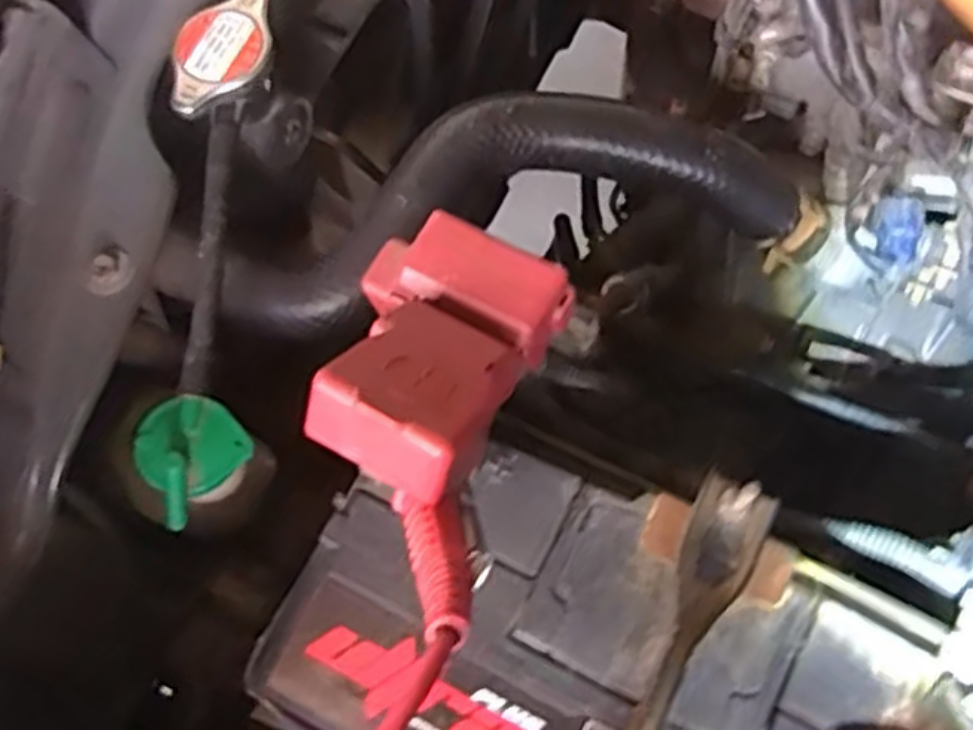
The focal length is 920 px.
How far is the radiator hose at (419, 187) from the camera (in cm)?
44.7
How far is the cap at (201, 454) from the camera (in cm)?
36.9
